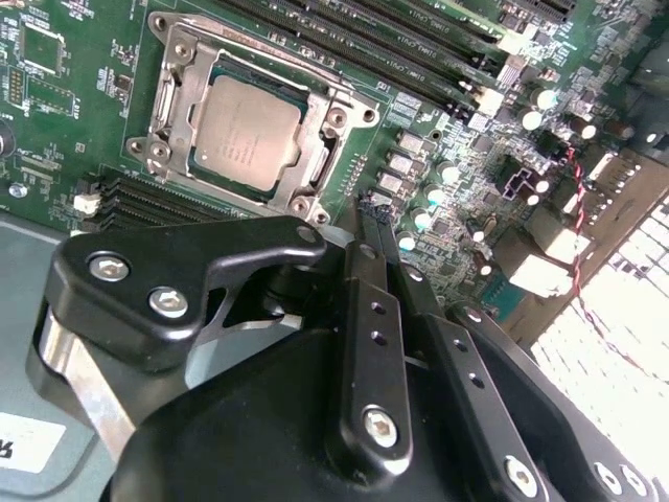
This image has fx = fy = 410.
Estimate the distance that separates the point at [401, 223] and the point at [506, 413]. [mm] About 143mm
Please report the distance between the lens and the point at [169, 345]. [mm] About 67mm
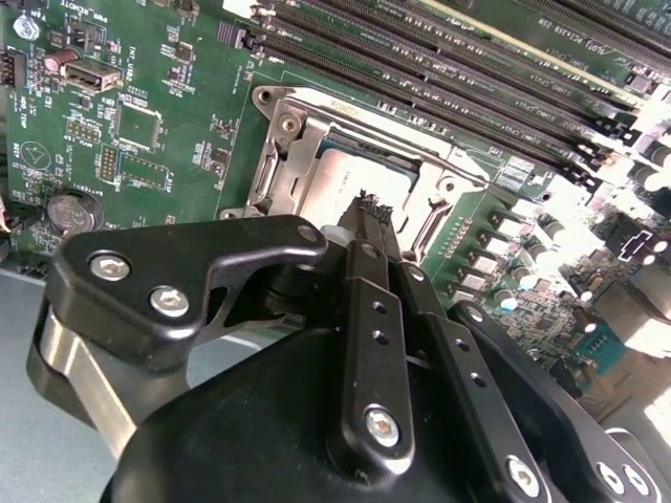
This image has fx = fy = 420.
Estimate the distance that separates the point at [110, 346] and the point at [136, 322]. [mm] About 8mm
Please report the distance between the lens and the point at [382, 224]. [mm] About 155mm
